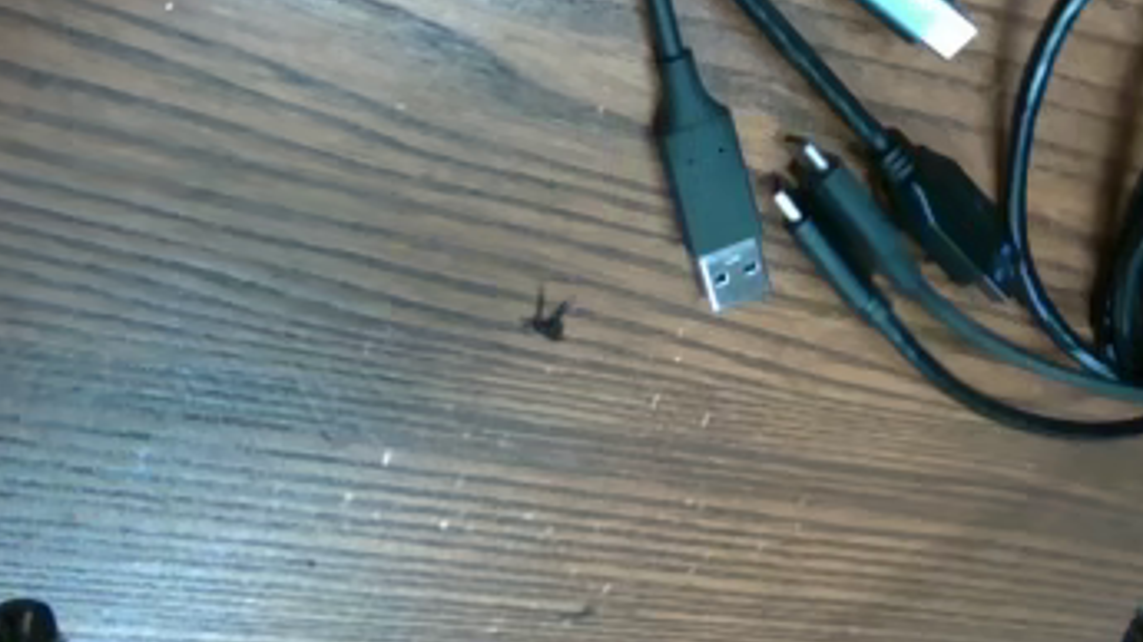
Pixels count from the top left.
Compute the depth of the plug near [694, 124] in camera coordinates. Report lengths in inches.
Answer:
7.5
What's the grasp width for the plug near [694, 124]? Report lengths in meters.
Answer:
0.015
